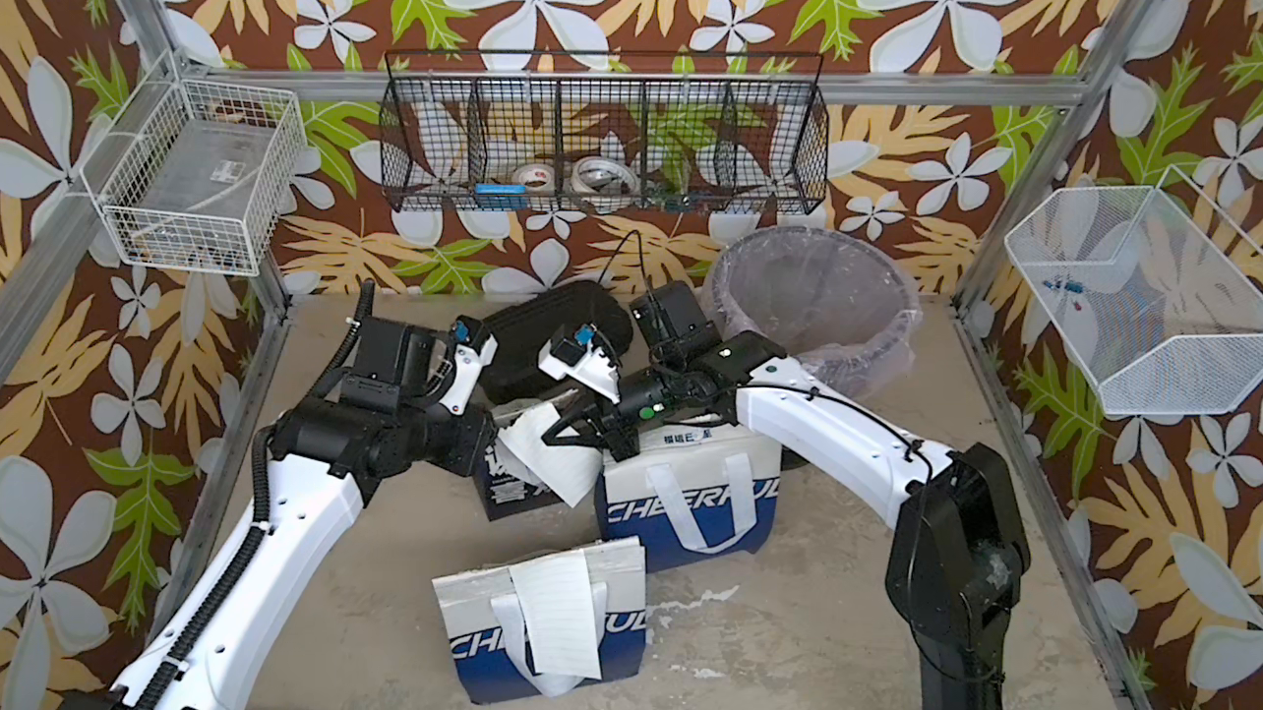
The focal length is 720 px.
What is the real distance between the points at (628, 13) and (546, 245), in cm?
39.8
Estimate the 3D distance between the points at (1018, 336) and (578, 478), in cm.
77.9
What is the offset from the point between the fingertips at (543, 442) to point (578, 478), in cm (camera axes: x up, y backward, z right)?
-4.3, -1.5, 4.0
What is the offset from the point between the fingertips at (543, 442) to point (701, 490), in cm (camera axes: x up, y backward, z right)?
-5.1, 1.7, 17.5
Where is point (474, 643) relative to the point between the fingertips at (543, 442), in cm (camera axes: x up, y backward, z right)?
-18.8, 10.2, -6.1
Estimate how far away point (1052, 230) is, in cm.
105.9
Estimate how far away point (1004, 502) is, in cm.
53.3
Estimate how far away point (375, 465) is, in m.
0.537
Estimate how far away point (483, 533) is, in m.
0.958
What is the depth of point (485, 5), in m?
0.883
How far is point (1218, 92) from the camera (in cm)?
76.4
